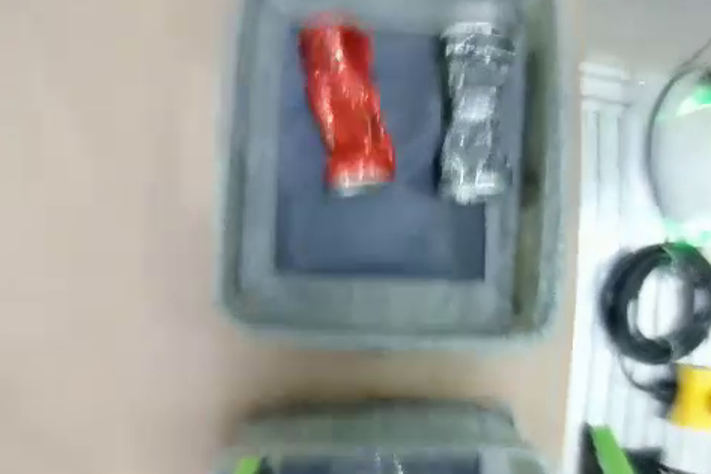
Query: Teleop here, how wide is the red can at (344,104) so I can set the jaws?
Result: ~0.048 metres
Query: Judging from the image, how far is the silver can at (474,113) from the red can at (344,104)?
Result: ~0.090 metres
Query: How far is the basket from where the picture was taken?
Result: ~0.400 metres
